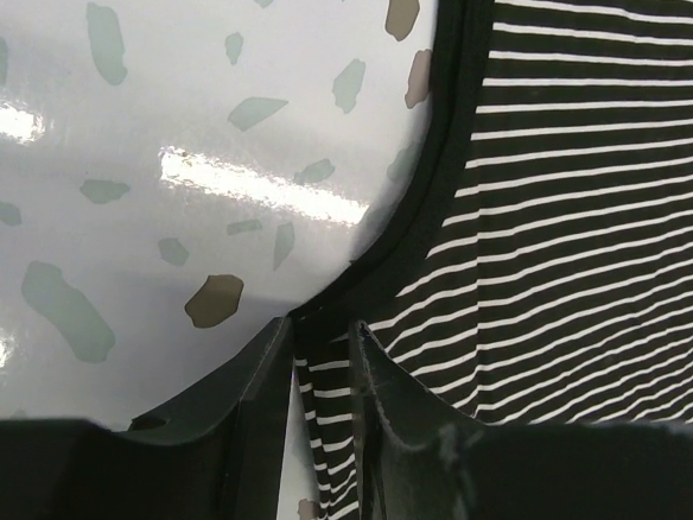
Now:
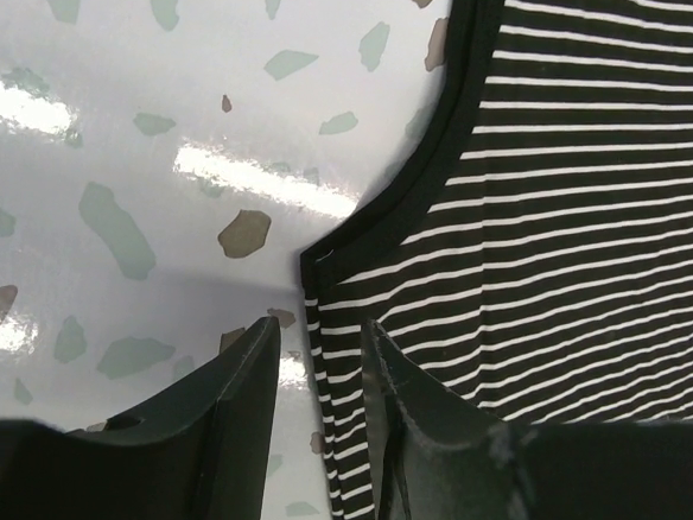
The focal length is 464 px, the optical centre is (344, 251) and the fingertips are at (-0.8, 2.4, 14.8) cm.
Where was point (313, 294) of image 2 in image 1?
[302, 354]
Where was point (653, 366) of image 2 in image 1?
[652, 386]
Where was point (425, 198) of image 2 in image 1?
[419, 247]
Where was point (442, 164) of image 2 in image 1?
[434, 207]
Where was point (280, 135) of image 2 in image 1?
[249, 191]
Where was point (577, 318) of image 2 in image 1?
[576, 348]
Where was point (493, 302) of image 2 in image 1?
[489, 340]
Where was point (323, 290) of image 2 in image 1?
[312, 349]
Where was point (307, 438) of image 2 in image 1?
[295, 506]
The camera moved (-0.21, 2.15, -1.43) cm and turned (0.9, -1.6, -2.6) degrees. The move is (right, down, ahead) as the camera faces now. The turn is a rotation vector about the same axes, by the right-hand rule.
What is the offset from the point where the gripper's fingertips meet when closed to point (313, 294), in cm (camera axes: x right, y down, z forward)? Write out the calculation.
In image 1: (302, 354)
Lens distortion: small
Without the rotation = (302, 354) rotated by (-0.9, 1.6, 2.6) degrees = (310, 360)
Shift in y = 360 − 294 = 66 px
Pixels from centre = 360 − 251 = 109 px
Depth = (focal length × move down − pixels from centre × move ahead) / shift = (464 × 2.15 − 109 × (-1.43)) / 66 = (997.6 − (-155.87)) / 66 = 1153.47 / 66 = 17.5 cm
Right of the camera = (x − centre x) × depth / focal length = (313 − 344) × 17.5 / 464 = -1.2 cm
Down from the camera = (y − centre y) × depth / focal length = (294 − 251) × 17.5 / 464 = 1.6 cm
From the fingertips = (right, down, depth) − fingertips = (-1.2, 1.6, 17.5) − (-0.8, 2.4, 14.8) = (-0.4, -0.8, 2.7) cm
Between the fingers? no
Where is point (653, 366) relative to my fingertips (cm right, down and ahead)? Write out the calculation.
In image 1: (652, 386)
Lens distortion: small
Without the rotation = (652, 386) rotated by (-0.9, 1.6, 2.6) degrees = (666, 411)
Shift in y = 411 − 366 = 45 px
Pixels from centre = 411 − 251 = 160 px
Depth = (focal length × move down − pixels from centre × move ahead) / shift = (464 × 2.15 − 160 × (-1.43)) / 45 = (997.6 − (-228.8)) / 45 = 1226.4 / 45 = 27.3 cm
Right of the camera ≈ 18.4 cm
Down from the camera ≈ 6.8 cm
From the fingertips = (right, down, depth) − fingertips = (18.4, 6.8, 27.3) − (-0.8, 2.4, 14.8) = (19.2, 4.4, 12.5) cm
Between the fingers? no
